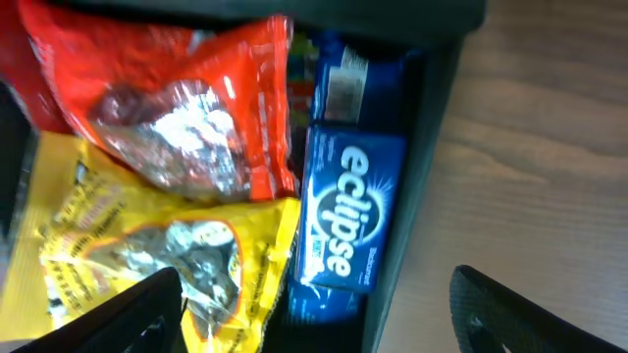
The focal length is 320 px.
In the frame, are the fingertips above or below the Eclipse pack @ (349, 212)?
Below.
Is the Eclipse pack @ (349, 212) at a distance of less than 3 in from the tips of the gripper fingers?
Yes.
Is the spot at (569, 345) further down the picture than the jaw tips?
Yes.
